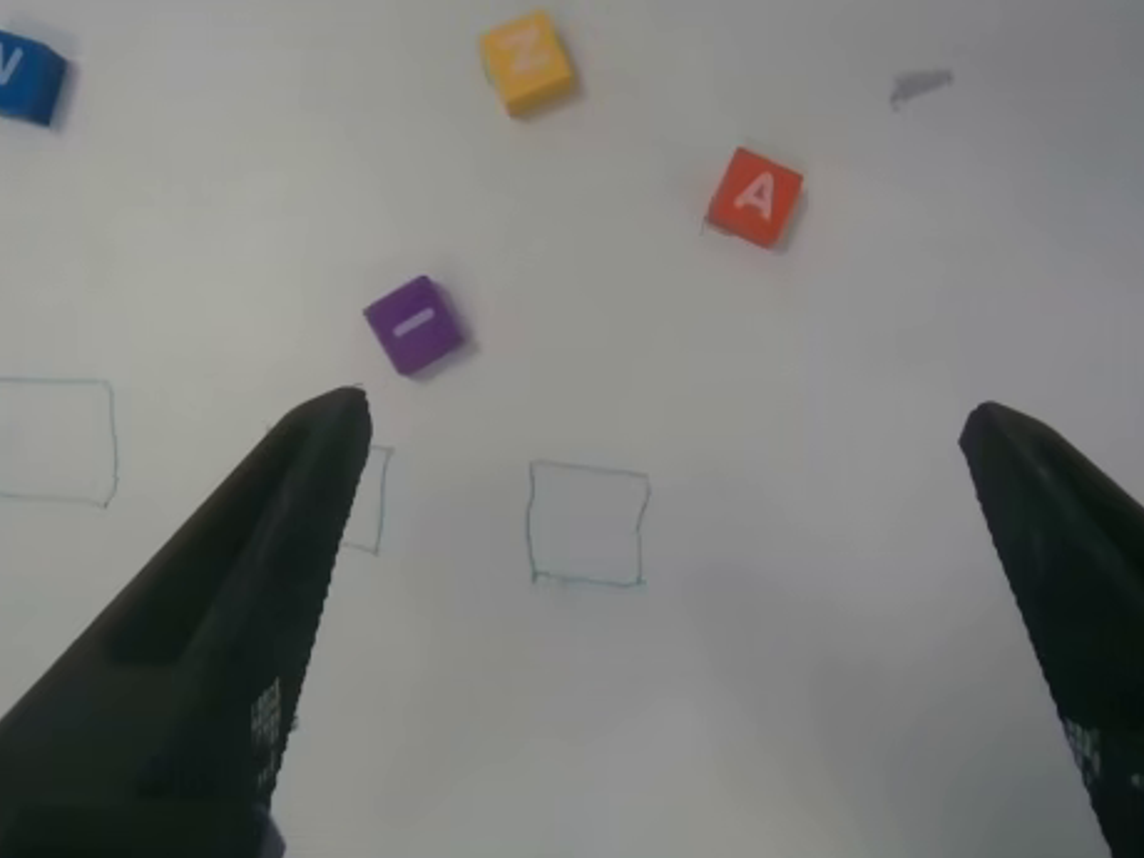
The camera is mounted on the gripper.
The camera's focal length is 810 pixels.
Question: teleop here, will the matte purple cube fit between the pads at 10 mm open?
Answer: No.

